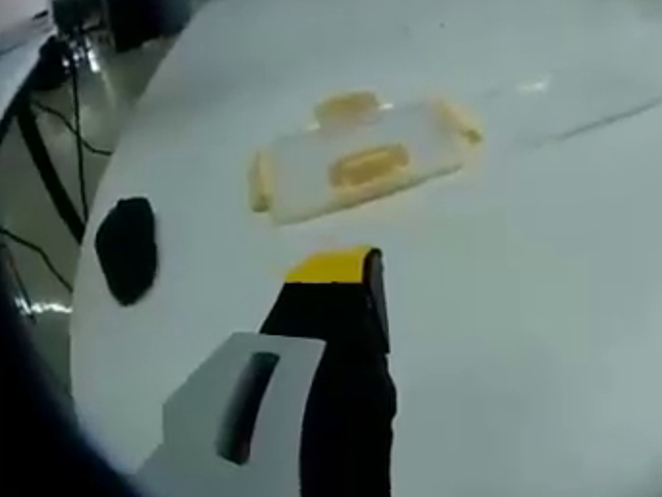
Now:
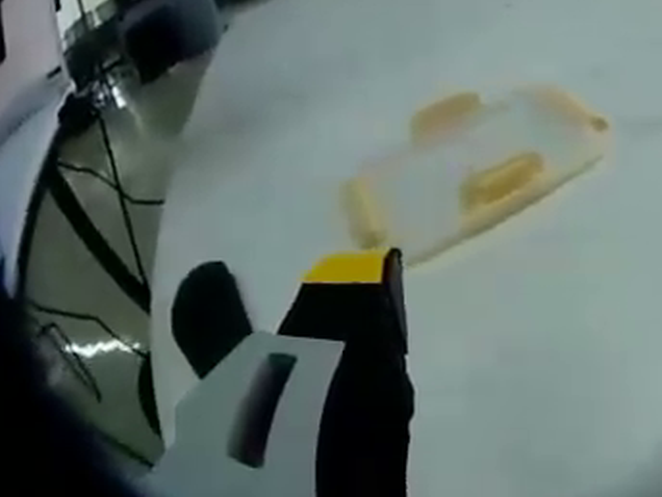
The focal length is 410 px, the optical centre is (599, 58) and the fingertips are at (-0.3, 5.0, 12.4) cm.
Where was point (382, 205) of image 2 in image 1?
[275, 174]
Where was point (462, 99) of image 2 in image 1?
[358, 97]
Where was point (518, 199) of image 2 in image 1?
[384, 185]
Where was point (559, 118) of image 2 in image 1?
[441, 126]
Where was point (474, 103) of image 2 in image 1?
[370, 103]
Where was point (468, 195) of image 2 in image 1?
[335, 175]
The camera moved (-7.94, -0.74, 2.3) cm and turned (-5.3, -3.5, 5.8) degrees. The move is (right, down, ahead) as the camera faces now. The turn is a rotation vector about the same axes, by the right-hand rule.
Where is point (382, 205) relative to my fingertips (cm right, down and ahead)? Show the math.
Same point in image 1: (275, 174)
Lens distortion: too large to triangulate
Depth by eye ≈ 24.6 cm
Right of the camera ≈ -15.2 cm
Down from the camera ≈ 10.3 cm
Offset = (right, down, depth) - fingertips = (-15.2, 10.3, 24.6) - (-0.3, 5.0, 12.4) = (-14.9, 5.3, 12.2) cm
Is that point where the fingertips would close? no
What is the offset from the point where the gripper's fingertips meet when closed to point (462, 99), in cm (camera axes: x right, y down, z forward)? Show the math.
Same point in image 1: (358, 97)
Lens distortion: too large to triangulate
Depth by eye ≈ 30.8 cm
Right of the camera ≈ -10.7 cm
Down from the camera ≈ 3.2 cm
Offset = (right, down, depth) - fingertips = (-10.7, 3.2, 30.8) - (-0.3, 5.0, 12.4) = (-10.4, -1.8, 18.4) cm
Is that point where the fingertips would close? no
